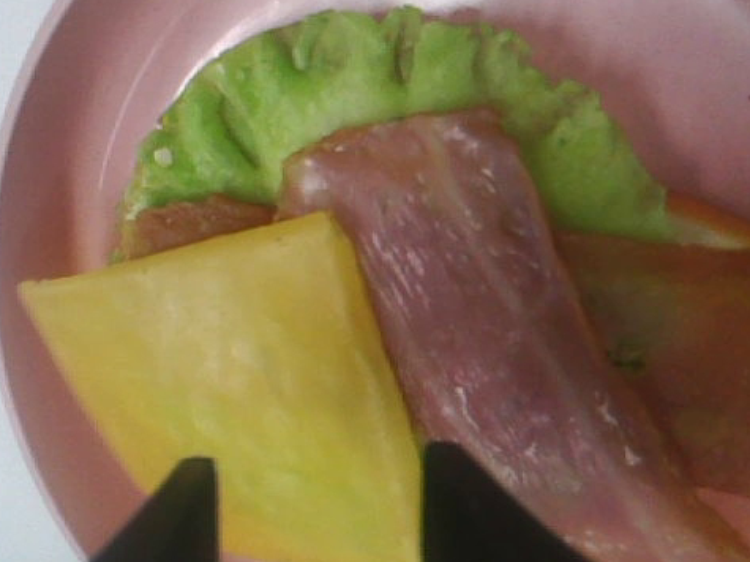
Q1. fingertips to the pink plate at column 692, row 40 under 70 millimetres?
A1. no

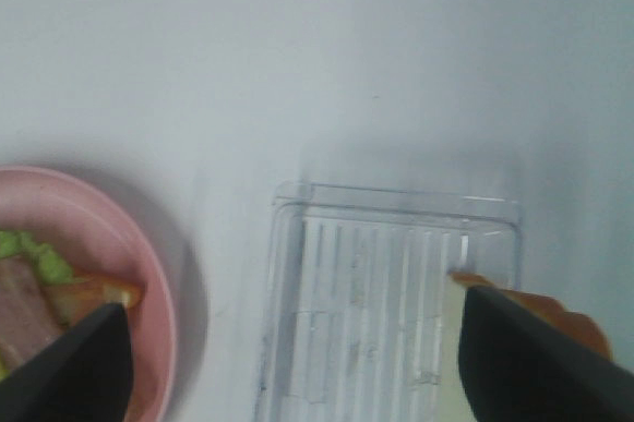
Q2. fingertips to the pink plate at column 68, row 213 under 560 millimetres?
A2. yes

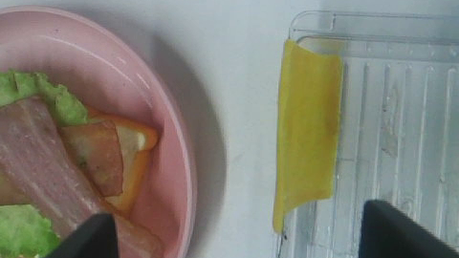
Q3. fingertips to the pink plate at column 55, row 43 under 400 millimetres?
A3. yes

